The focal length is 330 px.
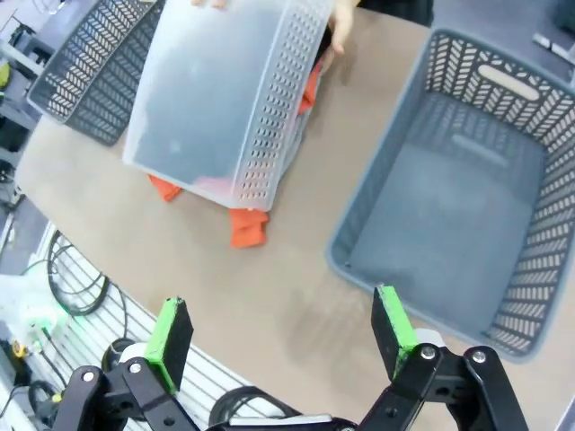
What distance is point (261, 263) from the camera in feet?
1.376

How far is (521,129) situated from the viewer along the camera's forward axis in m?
0.359

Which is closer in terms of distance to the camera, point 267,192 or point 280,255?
point 267,192

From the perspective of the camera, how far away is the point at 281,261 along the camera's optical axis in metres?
0.414

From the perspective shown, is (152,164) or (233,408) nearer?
(152,164)

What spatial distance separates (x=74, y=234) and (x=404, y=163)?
0.563 m

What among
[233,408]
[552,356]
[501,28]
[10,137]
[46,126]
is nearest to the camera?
[552,356]

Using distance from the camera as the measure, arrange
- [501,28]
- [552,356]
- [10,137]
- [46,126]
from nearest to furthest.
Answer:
[552,356] → [46,126] → [501,28] → [10,137]

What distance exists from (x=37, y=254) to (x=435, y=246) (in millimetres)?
937

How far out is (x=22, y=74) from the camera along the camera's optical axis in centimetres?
189.1

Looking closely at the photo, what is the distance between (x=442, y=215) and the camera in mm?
374

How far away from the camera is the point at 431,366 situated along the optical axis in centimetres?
8.3

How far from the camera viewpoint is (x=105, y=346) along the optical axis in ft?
2.014

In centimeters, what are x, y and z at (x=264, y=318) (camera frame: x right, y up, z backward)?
(-2.9, -11.8, -40.5)

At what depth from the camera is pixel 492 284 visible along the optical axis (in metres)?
0.342

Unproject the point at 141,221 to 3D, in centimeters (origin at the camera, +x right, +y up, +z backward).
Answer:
(-22.9, 0.6, -47.9)

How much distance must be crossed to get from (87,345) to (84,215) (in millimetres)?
332

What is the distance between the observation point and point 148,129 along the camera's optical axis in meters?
0.367

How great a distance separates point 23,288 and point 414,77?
0.886 meters

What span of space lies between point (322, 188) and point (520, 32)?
1825mm

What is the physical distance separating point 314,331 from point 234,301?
0.112 meters

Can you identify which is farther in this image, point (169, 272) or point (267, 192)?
point (169, 272)

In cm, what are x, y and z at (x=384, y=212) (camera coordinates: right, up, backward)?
(12.0, 1.6, -39.2)
